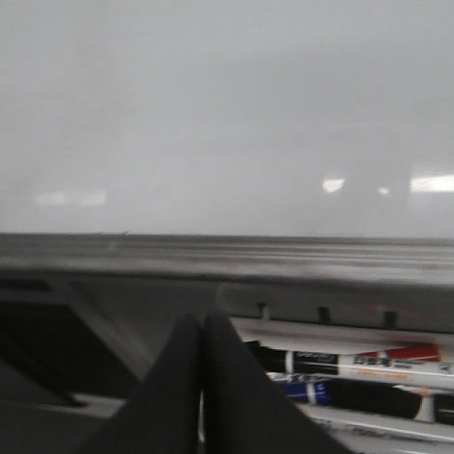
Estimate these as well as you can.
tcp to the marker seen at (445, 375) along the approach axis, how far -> approximately 5.2 in
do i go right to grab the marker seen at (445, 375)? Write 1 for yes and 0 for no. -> 1
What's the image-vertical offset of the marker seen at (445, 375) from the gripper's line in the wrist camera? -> 4.5 in down
